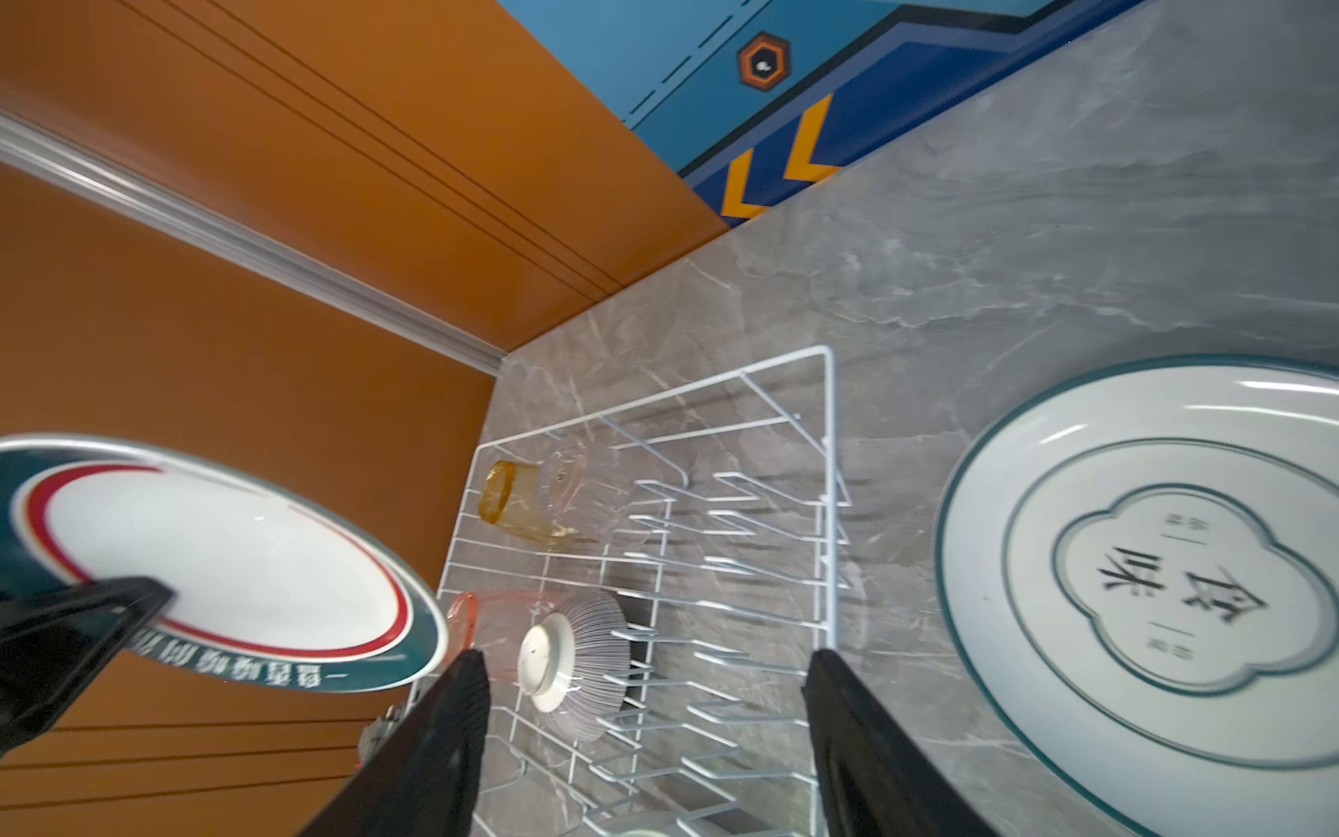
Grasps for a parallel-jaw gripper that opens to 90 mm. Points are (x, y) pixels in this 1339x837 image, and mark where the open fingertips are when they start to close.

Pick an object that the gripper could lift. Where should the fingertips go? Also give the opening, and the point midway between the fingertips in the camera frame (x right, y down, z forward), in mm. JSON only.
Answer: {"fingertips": [[571, 541], [604, 437]], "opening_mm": 90, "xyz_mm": [-58, 69, 419]}

